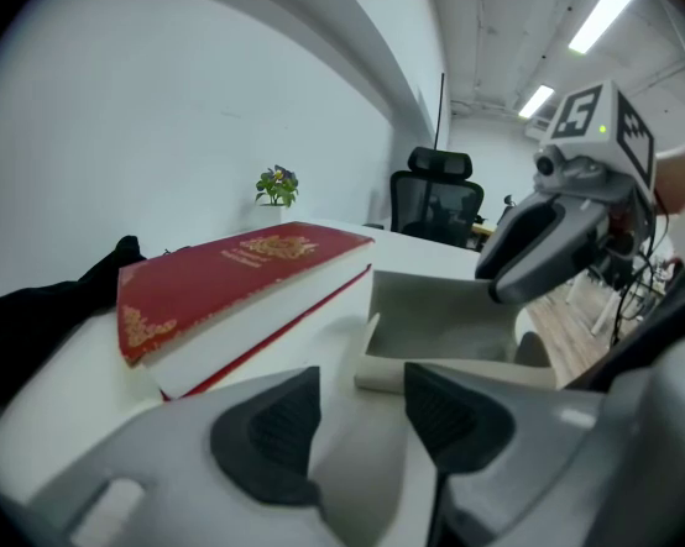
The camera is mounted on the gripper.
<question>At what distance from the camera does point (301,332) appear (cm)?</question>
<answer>About 15.4 centimetres</answer>
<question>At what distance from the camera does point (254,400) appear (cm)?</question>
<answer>About 5.6 centimetres</answer>
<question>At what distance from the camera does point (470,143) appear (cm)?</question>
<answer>About 289.9 centimetres</answer>
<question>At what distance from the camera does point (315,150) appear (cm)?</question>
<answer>About 56.1 centimetres</answer>
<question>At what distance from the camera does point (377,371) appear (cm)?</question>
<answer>About 10.7 centimetres</answer>
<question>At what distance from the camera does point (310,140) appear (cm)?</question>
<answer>About 52.6 centimetres</answer>
